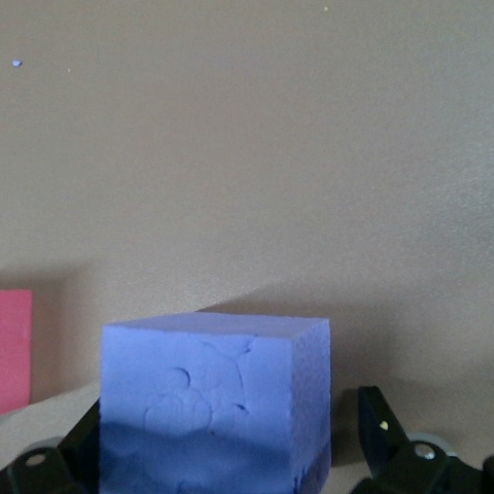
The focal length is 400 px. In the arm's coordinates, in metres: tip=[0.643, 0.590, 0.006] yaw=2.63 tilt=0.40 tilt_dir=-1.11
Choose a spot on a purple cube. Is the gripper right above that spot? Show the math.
Purple cube: pixel (217, 400)
Going straight down, the gripper lands at: (243, 393)
Gap right in the image ≈ 0.015 m (as if seen from straight overhead; perspective puts the point's pixel left of the landing spot)
Gap up in the image ≈ 0.012 m
Image right, in the arm's axes = (cos(yaw), sin(yaw)) = (cos(2.63), sin(2.63)) = (-0.872, 0.490)
Image up, in the arm's axes = (-sin(yaw), cos(yaw)) = (-0.490, -0.872)
Move = gap right * image right + gap up * image up = 0.015 * (-0.872, 0.490) + 0.012 * (-0.490, -0.872) = (-0.019, -0.003) m
Goal = tip + move = (0.643, 0.590) + (-0.019, -0.003) = (0.624, 0.587) m
Length of the move = sqrt((-0.019)^2 + (-0.003)^2) = 0.019 m
Lined up (within 0.02 m)? 0.019 < 0.02, so yes
